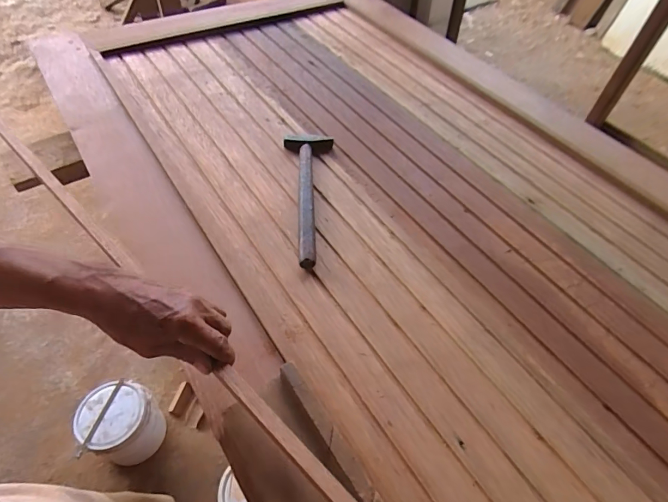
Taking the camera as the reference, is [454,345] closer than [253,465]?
No

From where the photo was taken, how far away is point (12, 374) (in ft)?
4.23

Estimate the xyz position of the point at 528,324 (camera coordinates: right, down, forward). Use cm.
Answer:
(26.8, 10.2, 55.3)

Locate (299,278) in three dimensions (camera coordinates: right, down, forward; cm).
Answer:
(-4.9, 3.8, 56.7)

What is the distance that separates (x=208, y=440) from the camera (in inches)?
47.51

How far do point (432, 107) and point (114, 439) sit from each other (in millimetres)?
1103

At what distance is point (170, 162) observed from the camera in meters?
0.68

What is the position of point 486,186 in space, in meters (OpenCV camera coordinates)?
(0.272, -0.115, 0.713)

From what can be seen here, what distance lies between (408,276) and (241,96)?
0.53 metres

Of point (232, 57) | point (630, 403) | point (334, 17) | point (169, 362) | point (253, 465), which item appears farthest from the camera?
point (169, 362)

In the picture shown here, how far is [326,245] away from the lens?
0.61 meters

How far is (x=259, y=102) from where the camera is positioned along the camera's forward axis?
816 millimetres

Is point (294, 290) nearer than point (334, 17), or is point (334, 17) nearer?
point (294, 290)

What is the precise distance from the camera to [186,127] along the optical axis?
2.460 ft

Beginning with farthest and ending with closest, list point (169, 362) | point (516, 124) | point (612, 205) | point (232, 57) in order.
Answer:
point (169, 362), point (232, 57), point (516, 124), point (612, 205)

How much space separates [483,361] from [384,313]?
13.8 centimetres

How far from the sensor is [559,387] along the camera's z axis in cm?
49.7

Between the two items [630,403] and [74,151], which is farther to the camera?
[74,151]

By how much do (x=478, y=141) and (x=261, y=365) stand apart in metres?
0.60

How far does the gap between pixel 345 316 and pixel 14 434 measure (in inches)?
48.44

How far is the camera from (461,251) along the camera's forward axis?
617mm

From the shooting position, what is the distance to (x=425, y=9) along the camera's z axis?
1662 mm

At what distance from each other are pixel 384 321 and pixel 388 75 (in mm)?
638
